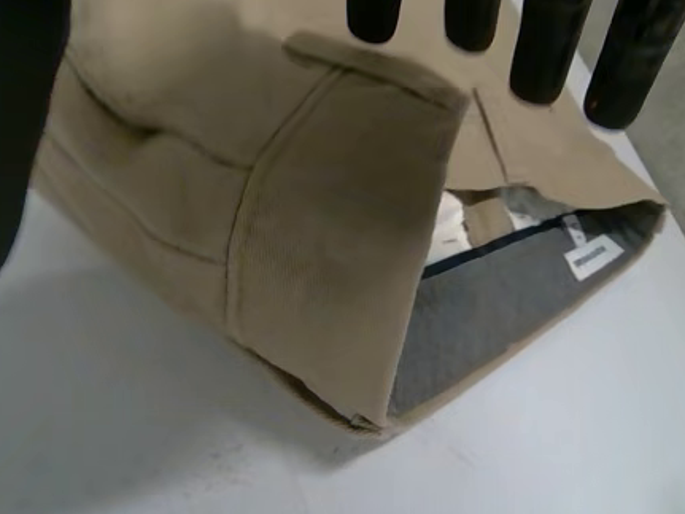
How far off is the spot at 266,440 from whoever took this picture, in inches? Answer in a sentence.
Measured from the camera, the spot at 266,440 is 6.5 in away.

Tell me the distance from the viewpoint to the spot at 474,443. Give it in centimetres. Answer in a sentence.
The camera is separated from the spot at 474,443 by 22.0 cm.

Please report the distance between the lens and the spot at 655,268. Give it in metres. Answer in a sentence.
From the lens, the spot at 655,268 is about 0.465 m away.

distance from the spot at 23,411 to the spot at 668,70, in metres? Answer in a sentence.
From the spot at 23,411 to the spot at 668,70 it is 0.646 m.

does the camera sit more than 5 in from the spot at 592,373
Yes

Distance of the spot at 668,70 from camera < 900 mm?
Yes

